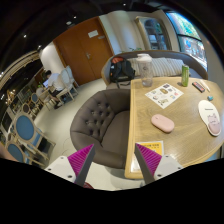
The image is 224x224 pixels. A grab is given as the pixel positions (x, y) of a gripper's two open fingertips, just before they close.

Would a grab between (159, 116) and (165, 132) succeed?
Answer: No

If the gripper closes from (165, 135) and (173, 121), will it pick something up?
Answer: Yes

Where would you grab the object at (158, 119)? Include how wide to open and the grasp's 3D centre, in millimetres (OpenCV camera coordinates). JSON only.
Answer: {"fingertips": [[156, 130], [167, 117]], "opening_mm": 85, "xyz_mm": [205, 48, 310]}

